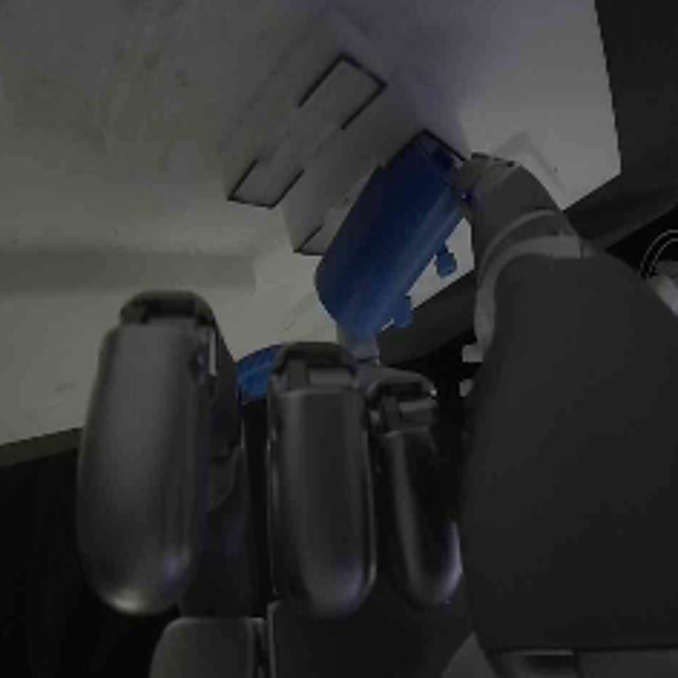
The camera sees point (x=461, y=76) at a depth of 11.7 centimeters.
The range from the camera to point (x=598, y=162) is 21.6 centimeters.
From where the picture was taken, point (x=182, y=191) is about 12.3 centimeters away.
